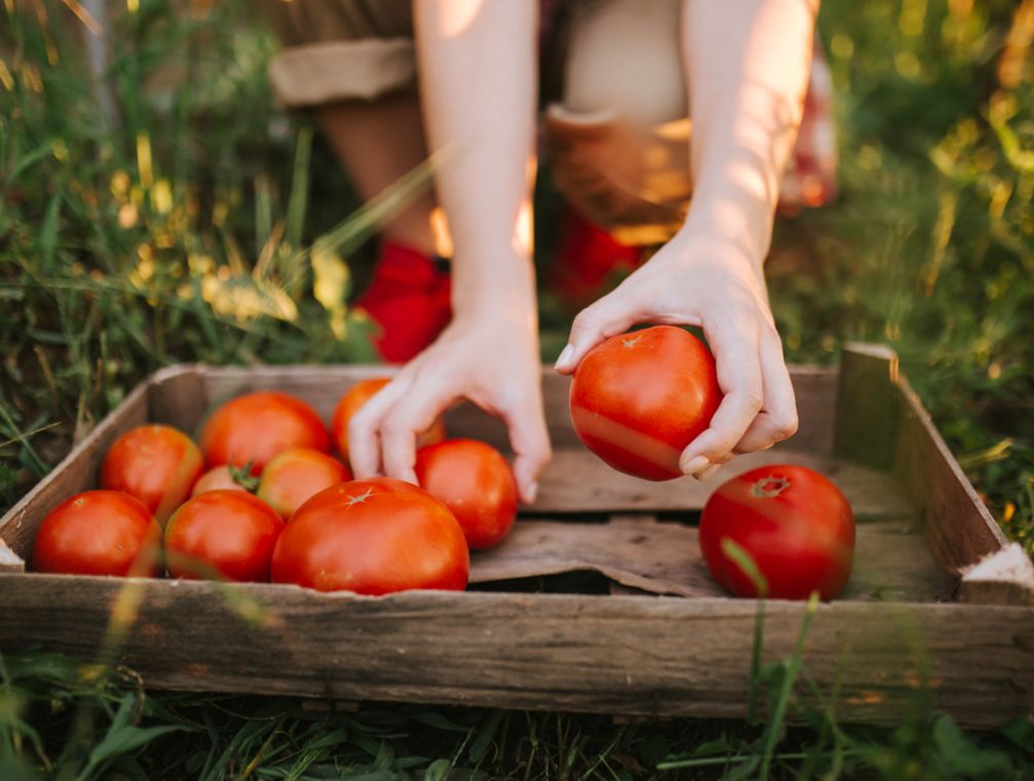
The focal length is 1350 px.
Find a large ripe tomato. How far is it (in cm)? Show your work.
Position in the image: (374, 541)
Edge pixels: (276, 543), (464, 541)
Apparent span = sqrt((464 - 276)**2 + (543 - 541)**2) = 188 px
True span ~ 9.2 cm
Depth = focal length * true span / apparent span = 1350 * 9.2 / 188 = 66.1 cm
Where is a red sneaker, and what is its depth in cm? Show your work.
Position in the image: (407, 302)
Edge pixels: (403, 362), (409, 248)
Apparent span = sqrt((409 - 403)**2 + (362 - 248)**2) = 114 px
True span ~ 8.6 cm
Depth = focal length * true span / apparent span = 1350 * 8.6 / 114 = 101.8 cm
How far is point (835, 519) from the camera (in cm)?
69.2
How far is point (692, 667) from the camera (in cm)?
63.6
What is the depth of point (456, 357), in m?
0.754
